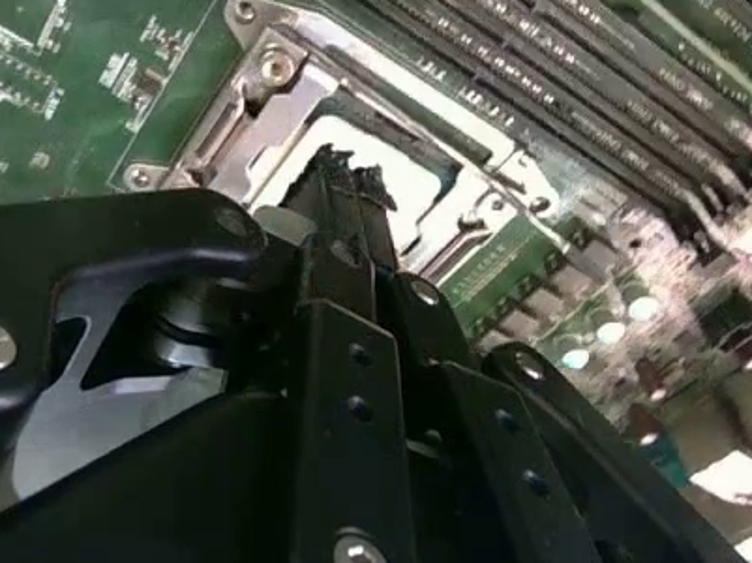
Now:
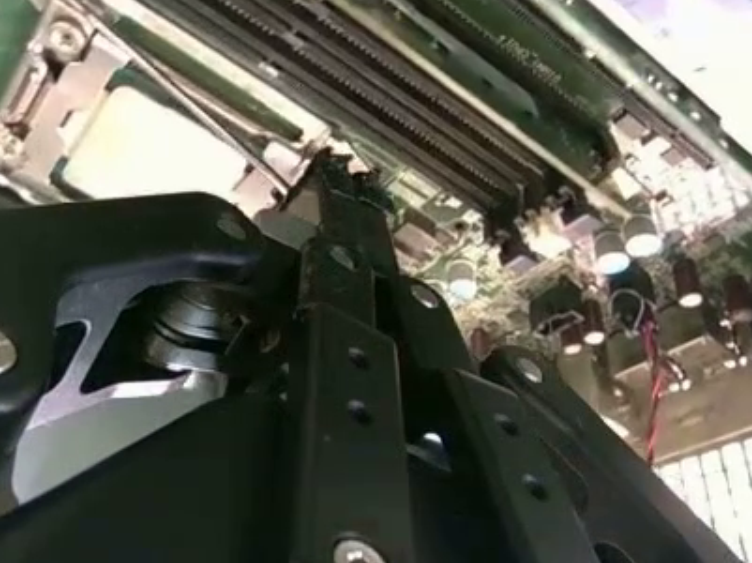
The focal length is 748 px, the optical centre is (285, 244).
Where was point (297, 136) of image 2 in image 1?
[486, 159]
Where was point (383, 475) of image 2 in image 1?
on the gripper
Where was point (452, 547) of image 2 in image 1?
on the gripper
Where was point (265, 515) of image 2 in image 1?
on the gripper
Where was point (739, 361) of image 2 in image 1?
out of view
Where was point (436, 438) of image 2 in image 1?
on the gripper
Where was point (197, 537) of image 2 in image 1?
on the gripper
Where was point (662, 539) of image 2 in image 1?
on the gripper
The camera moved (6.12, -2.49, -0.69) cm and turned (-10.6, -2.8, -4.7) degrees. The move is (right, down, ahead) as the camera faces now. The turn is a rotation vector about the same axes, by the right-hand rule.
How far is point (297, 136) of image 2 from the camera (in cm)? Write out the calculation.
Same point in image 1: (486, 159)
Lens distortion: small
Corrected for the turn = (486, 159) rotated by (10.6, 2.8, 4.7) degrees = (547, 31)
Shift in x = 547 - 297 = 250 px
Pixels from centre = 547 - 285 = 262 px
Depth = (focal length × move right - pixels from centre × move ahead) / shift = (748 × 6.12 - 262 × (-0.69)) / 250 = (4577.76 - (-180.78)) / 250 = 4758.54 / 250 = 19.0 cm
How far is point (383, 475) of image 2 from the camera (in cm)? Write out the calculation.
Same point in image 1: it moves with the camera, so can't triangulate
Depth by eye ≈ 7.4 cm
